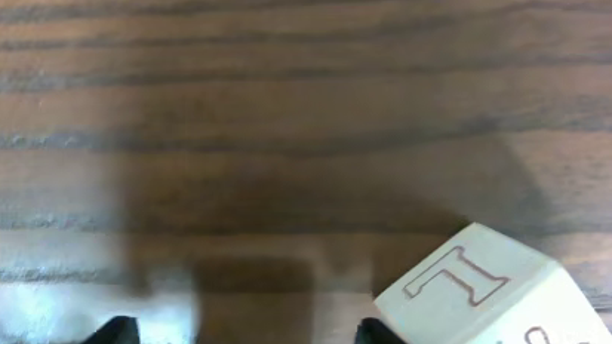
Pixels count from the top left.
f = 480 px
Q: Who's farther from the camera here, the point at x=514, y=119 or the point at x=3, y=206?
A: The point at x=514, y=119, it's more distant.
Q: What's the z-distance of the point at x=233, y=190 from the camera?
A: About 105 millimetres.
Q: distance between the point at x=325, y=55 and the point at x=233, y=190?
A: Around 35 millimetres, point to point.
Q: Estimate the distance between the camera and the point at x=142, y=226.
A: Estimated at 102 millimetres.
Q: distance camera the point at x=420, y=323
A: About 97 millimetres from the camera.
